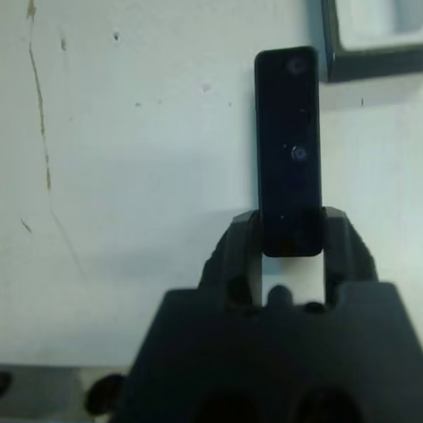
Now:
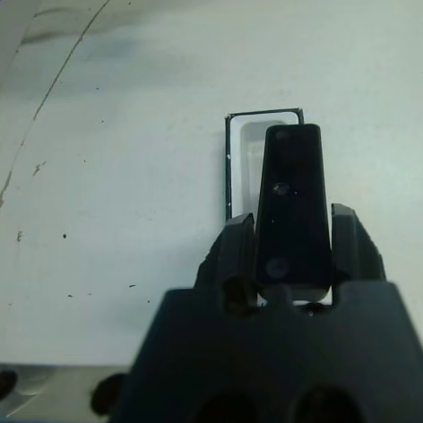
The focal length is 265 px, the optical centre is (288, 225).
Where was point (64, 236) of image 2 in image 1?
[115, 38]
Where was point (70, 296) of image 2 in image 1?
[138, 104]
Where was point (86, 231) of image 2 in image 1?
[139, 30]
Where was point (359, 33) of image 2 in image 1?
out of view
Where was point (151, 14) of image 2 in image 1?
out of view
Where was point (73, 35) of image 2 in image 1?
out of view
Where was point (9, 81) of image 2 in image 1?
out of view
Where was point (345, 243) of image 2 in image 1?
on the gripper
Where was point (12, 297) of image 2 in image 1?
[73, 111]
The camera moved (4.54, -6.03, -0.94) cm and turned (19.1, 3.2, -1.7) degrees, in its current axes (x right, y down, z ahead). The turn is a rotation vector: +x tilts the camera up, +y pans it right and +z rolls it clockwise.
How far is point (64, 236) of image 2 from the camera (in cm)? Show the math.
In image 1: (115, 38)
Lens distortion: small
Corrected for the turn = (115, 38) rotated by (-19.1, -3.2, 1.7) degrees = (126, 140)
Parallax in y = 140 - 236 = -96 px
Pixels from centre = 140 - 225 = -85 px
Depth = (focal length * move down - pixels from centre * move ahead) / parallax = (265 * (-6.03) - (-85) * (-0.94)) / (-96) = (-1597.95 - 79.9) / (-96) = -1677.85 / (-96) = 17.5 cm
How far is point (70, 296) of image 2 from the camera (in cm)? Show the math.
In image 1: (138, 104)
Lens distortion: small
Corrected for the turn = (138, 104) rotated by (-19.1, -3.2, 1.7) degrees = (135, 193)
Parallax in y = 193 - 296 = -103 px
Pixels from centre = 193 - 225 = -32 px
Depth = (focal length * move down - pixels from centre * move ahead) / parallax = (265 * (-6.03) - (-32) * (-0.94)) / (-103) = (-1597.95 - 30.08) / (-103) = -1628.03 / (-103) = 15.8 cm
